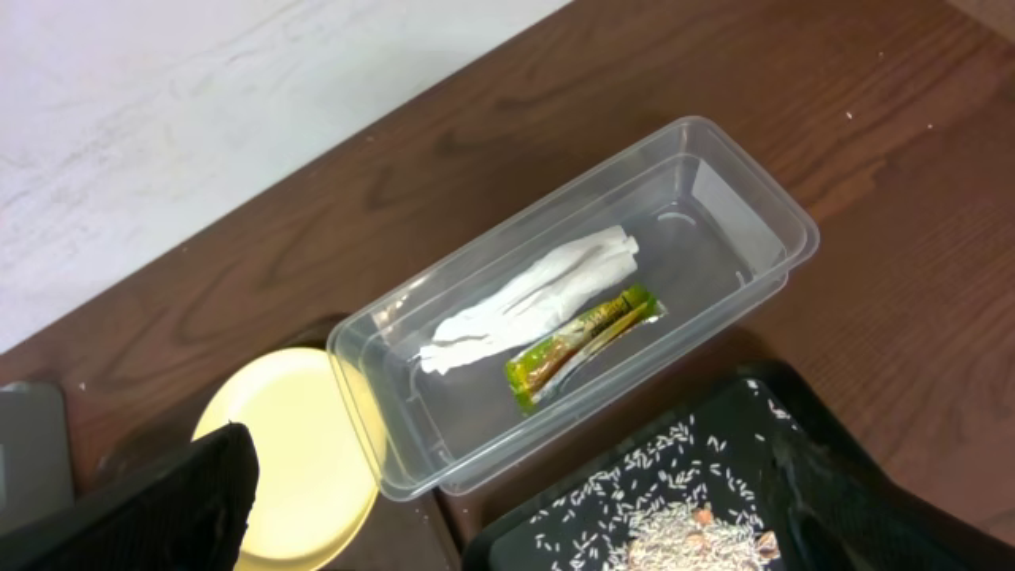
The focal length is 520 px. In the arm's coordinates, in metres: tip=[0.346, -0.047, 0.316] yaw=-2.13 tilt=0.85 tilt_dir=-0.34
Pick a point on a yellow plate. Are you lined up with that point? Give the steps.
Yellow plate: at (279, 397)
Where the gripper would land if lowered straight down: (606, 491)
Offset right in the image ~ -0.289 m
Offset up in the image ~ 0.077 m
Image right, in the arm's axes = (cos(yaw), sin(yaw)) = (cos(-2.13), sin(-2.13)) = (-0.531, -0.848)
Image up, in the arm's axes = (-sin(yaw), cos(yaw)) = (0.848, -0.531)
Move = offset right * image right + offset up * image up = -0.289 * (-0.531, -0.848) + 0.077 * (0.848, -0.531) = (0.219, 0.204) m
Target = tip + move = (0.346, -0.047) + (0.219, 0.204) = (0.565, 0.157) m
Distance to move = sqrt(0.219**2 + 0.204**2) = 0.299 m
Lined up (within 0.02 m)? 0.299 >= 0.02, so no
